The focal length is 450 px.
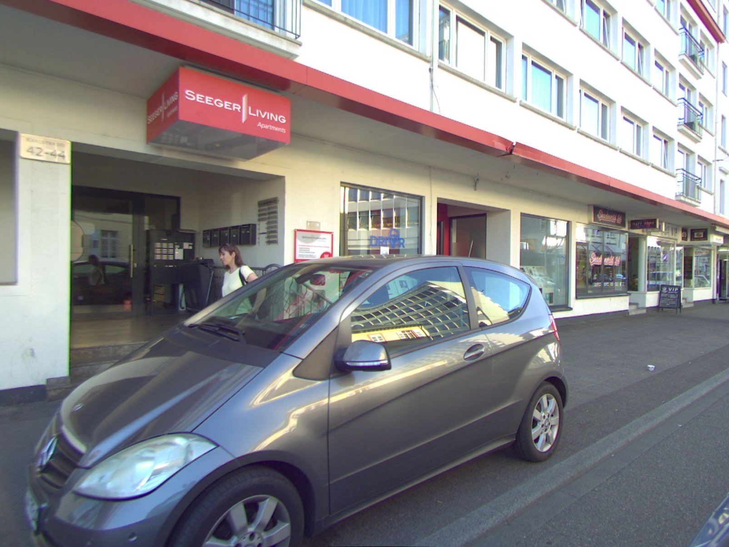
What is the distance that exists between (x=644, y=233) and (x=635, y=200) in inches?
173

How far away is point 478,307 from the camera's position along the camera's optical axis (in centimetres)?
371

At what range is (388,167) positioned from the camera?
795 cm

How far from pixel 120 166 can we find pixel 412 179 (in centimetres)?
542

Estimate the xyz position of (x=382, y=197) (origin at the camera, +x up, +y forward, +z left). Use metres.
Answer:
(1.57, 9.61, -0.39)

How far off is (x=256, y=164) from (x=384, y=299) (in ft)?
9.99

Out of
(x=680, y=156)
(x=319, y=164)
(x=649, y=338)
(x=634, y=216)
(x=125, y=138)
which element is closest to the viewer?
(x=125, y=138)

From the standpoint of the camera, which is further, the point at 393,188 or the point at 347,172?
the point at 393,188

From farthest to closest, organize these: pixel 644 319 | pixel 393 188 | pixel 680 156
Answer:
pixel 680 156, pixel 644 319, pixel 393 188

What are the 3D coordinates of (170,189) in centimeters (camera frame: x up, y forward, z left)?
(161, 910, 386)

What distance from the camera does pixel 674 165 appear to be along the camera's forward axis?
713 inches

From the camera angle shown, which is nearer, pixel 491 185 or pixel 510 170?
pixel 510 170

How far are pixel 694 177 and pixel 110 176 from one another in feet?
75.3

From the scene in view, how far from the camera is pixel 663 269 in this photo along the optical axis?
1841cm

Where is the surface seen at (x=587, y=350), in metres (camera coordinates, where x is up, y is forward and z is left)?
(-1.36, 8.23, -4.12)

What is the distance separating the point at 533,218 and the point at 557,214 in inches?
62.8

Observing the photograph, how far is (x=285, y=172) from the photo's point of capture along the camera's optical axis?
665 centimetres

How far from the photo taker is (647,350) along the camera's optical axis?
8477 millimetres

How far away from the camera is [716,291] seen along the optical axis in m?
22.0

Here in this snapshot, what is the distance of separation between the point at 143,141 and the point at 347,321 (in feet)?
11.1

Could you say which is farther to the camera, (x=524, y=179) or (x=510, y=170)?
(x=524, y=179)

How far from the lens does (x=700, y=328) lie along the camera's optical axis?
38.7 feet

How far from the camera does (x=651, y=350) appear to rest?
827 cm
